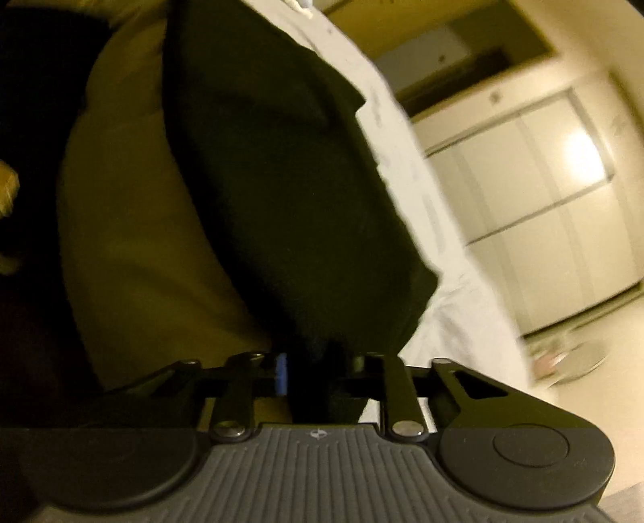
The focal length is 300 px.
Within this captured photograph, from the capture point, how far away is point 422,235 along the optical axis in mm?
558

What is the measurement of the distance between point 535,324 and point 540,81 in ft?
6.554

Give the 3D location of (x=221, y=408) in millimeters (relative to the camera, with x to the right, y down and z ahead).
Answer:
(-25, 33, 66)

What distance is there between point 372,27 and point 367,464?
8.902 feet

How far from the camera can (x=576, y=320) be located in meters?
1.763

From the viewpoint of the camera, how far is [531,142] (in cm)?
176.0

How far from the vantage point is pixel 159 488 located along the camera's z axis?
0.119 feet

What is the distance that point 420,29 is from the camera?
1897mm

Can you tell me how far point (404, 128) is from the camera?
0.907 meters

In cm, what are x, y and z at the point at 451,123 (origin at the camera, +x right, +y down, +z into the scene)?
(104.3, -123.2, 205.5)

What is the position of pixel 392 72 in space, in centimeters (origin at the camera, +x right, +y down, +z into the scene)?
(84.5, -245.9, 297.0)

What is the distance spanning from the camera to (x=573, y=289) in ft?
5.764

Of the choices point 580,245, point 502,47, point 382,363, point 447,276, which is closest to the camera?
point 382,363

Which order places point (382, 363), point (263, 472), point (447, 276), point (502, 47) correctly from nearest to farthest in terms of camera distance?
1. point (263, 472)
2. point (382, 363)
3. point (447, 276)
4. point (502, 47)

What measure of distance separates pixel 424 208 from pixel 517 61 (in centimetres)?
325.7

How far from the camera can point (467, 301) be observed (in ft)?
1.986

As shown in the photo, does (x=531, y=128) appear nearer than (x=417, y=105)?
Yes

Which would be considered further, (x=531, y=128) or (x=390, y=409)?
(x=531, y=128)

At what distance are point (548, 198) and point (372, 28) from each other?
6.372 ft

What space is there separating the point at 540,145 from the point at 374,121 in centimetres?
202.5

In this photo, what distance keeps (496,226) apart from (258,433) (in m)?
2.452

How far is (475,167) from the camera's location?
6.746 feet

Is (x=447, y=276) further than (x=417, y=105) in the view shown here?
No
